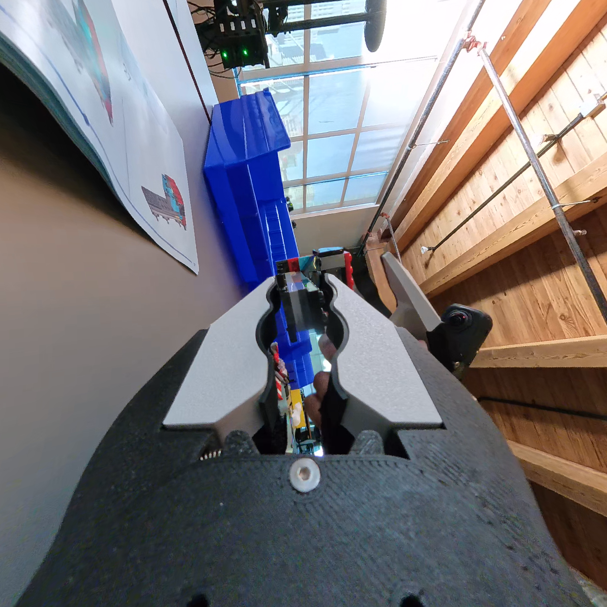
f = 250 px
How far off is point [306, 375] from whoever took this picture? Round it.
0.68 meters
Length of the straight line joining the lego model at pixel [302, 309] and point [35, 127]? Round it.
0.11 meters
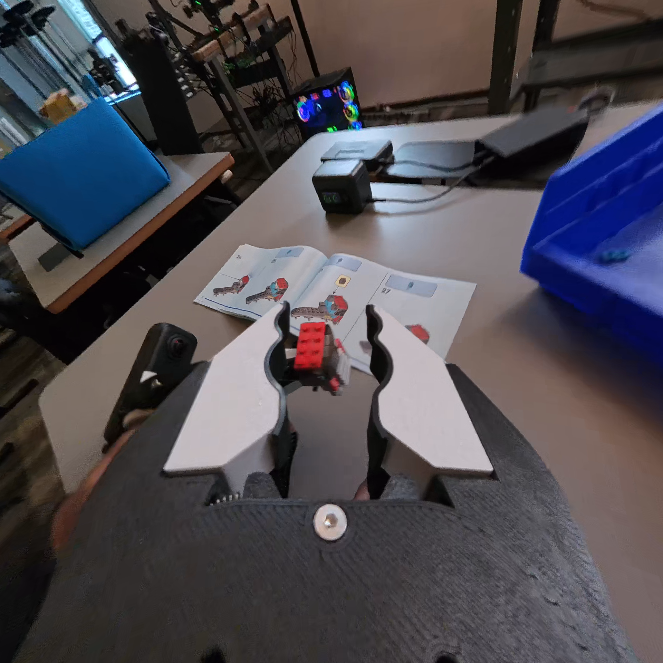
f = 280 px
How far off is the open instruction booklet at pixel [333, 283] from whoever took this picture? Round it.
0.33 meters
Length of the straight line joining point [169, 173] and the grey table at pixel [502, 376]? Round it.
1.36 meters
